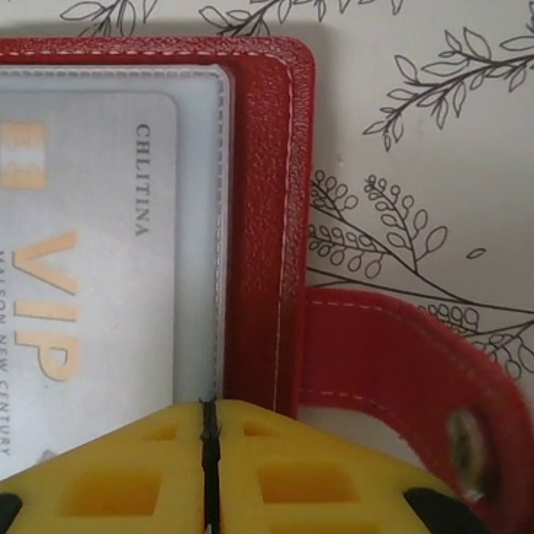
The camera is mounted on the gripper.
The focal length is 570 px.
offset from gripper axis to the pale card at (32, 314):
31 mm to the left, 14 mm up
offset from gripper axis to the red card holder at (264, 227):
9 mm to the right, 30 mm up
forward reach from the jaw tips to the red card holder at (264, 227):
15 mm
